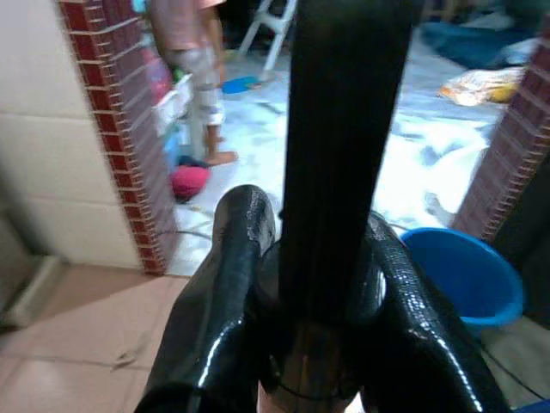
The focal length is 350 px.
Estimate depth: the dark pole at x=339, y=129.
5.1 centimetres
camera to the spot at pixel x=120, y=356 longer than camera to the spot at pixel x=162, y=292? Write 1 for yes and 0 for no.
0
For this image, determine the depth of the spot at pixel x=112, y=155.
78.0 centimetres
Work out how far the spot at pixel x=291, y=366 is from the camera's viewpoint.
6.5 centimetres
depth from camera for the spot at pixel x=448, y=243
88.0 centimetres
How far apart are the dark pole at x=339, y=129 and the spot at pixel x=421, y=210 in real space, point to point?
137.5 centimetres
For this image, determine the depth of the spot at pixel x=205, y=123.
142.7 centimetres
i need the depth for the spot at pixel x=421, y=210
132.1 centimetres
